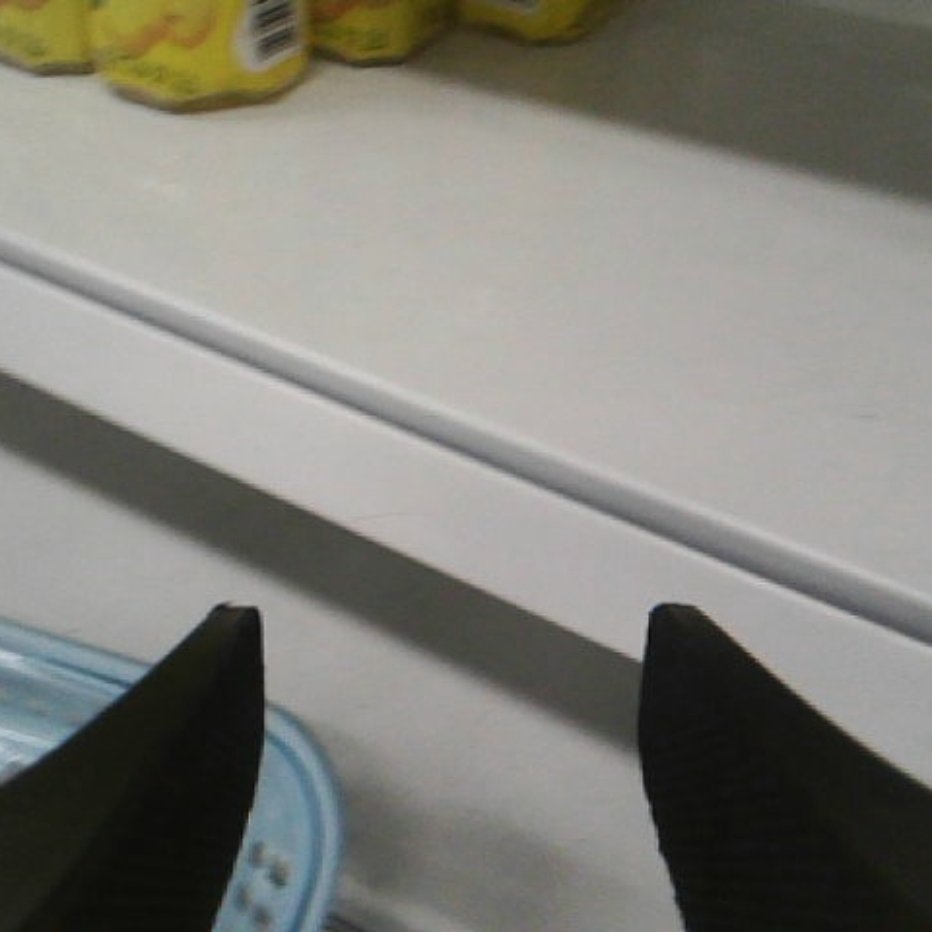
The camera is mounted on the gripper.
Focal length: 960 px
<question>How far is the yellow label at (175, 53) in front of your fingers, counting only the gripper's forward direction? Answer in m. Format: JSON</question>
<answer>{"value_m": 0.220}</answer>
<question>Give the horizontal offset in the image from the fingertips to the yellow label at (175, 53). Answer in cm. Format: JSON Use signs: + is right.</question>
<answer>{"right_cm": -8.2}</answer>
